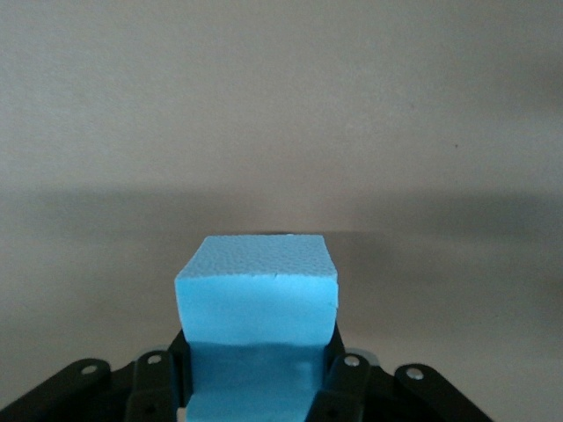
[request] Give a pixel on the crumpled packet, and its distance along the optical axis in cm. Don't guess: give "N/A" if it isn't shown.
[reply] N/A
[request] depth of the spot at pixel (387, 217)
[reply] 21.7 cm
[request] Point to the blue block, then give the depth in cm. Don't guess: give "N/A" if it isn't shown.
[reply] (258, 291), 11.8 cm
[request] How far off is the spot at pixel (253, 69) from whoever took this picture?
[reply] 20.1 cm
